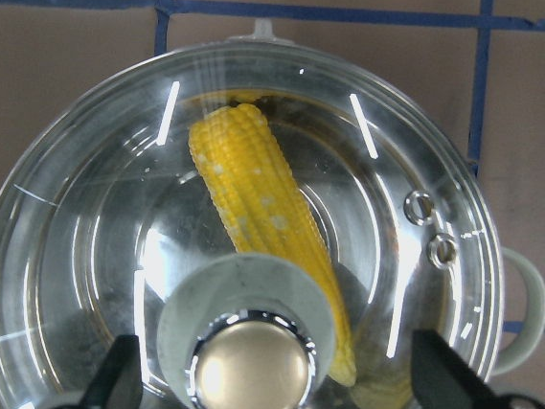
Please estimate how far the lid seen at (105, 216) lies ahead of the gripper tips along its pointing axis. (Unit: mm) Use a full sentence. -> The axial distance from the jaws to the lid seen at (105, 216) is 112 mm.
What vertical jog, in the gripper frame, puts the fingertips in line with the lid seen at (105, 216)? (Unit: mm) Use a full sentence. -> The up/down move of the end effector in its own frame that lines it up with the lid seen at (105, 216) is 27 mm up.
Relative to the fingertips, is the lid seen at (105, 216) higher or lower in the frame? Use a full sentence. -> The lid seen at (105, 216) is higher in the frame.
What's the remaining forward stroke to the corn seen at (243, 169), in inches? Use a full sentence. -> Depth-wise, along the approach, the corn seen at (243, 169) lies in front of the fingers by 3.2 in.
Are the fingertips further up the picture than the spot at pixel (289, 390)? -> Yes.
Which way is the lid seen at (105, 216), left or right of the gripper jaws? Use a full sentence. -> Aligning the TCP with the lid seen at (105, 216) requires a shift to the left.
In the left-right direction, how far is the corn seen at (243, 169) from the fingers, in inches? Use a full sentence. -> The side-to-side move that centers the gripper on the corn seen at (243, 169) is 0.4 in left.
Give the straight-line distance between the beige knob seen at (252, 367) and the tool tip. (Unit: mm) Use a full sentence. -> The beige knob seen at (252, 367) sits 20 mm from the gripper's fingertips.
